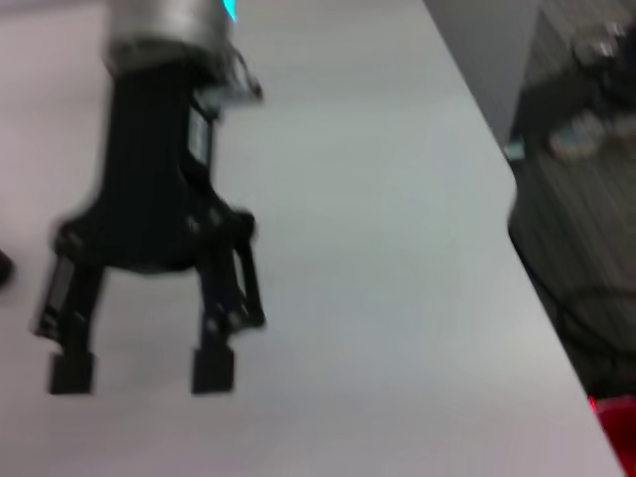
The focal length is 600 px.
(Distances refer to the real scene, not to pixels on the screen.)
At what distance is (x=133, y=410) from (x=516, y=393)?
0.719 ft

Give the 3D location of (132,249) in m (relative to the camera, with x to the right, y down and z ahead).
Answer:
(-0.073, 0.003, 0.248)

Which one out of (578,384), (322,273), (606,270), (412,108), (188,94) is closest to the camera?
(188,94)

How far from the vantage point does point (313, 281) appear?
40.3 cm

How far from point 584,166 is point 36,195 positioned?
3.978 ft

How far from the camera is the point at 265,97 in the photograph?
1.767 feet

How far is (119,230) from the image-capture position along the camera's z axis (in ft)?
0.827

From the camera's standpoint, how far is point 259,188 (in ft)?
1.532

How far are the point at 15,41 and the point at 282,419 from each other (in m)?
0.516

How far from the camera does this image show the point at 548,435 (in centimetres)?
32.4

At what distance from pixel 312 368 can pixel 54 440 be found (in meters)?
0.153

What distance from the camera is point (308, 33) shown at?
1.958ft

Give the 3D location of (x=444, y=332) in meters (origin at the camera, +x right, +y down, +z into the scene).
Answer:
(0.081, 0.055, 0.369)

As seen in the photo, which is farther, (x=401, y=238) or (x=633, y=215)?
(x=633, y=215)

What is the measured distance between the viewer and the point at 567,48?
1583 mm

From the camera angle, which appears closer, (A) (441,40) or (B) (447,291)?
(B) (447,291)

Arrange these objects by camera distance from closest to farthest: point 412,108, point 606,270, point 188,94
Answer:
point 188,94 → point 412,108 → point 606,270

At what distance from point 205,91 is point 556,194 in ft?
3.908

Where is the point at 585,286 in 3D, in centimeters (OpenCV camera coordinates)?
(52.8, 8.5, 117.8)

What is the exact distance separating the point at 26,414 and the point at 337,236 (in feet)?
0.739

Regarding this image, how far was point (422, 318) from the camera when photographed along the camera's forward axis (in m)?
0.376

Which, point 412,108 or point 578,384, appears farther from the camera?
point 412,108

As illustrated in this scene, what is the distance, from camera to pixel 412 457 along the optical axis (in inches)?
12.74
